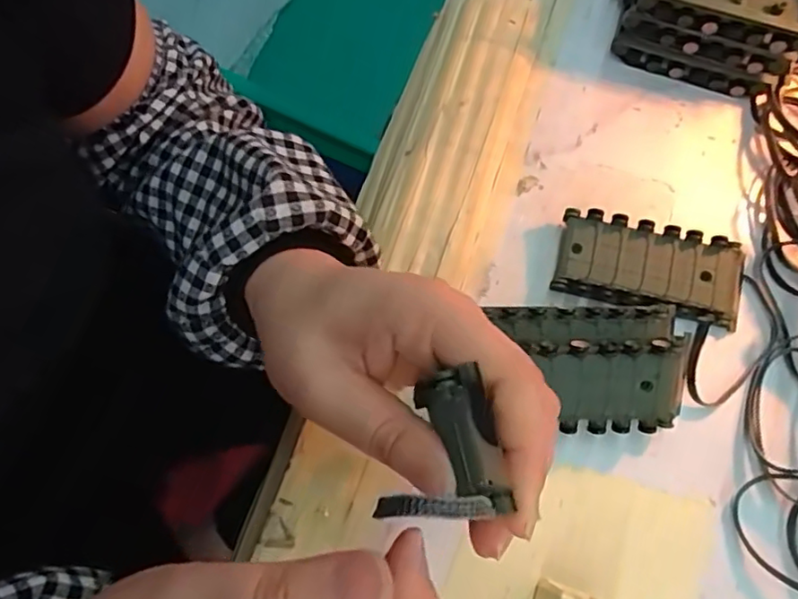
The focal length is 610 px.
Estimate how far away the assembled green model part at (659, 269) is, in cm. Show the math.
Edge pixels: (558, 246), (741, 287)
Physical size ≈ 9.6 cm
Size in pixels = √((741 − 558)² + (287 − 246)²) = 188 px
Distance = focal length × physical size / size in pixels = 610 × 9.6 / 188 = 31.1 cm
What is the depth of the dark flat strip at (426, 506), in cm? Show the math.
Edge pixels: (375, 506), (494, 507)
Physical size ≈ 2.9 cm
Size in pixels = √((494 − 375)² + (507 − 506)²) = 119 px
Distance = focal length × physical size / size in pixels = 610 × 2.9 / 119 = 14.9 cm
